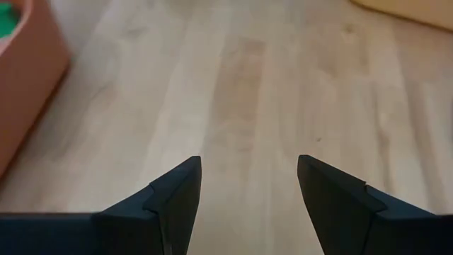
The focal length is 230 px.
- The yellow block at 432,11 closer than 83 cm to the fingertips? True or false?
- true
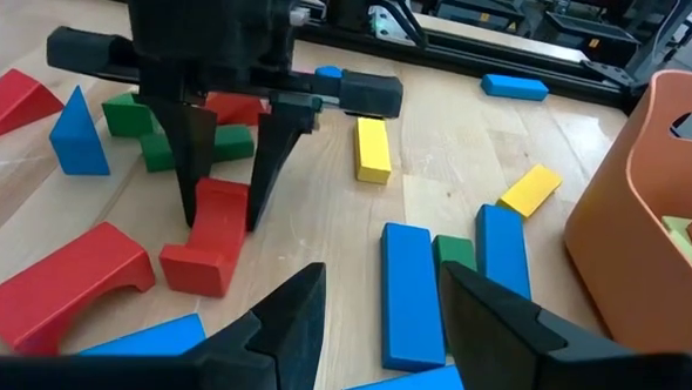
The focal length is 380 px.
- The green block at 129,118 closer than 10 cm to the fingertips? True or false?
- false
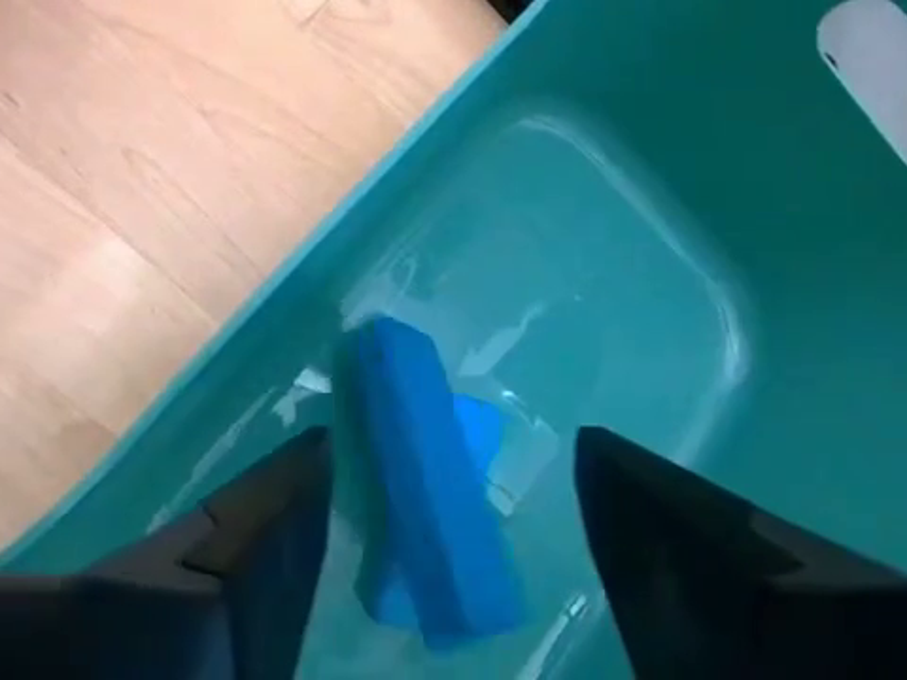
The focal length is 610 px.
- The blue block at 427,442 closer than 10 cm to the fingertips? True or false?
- true
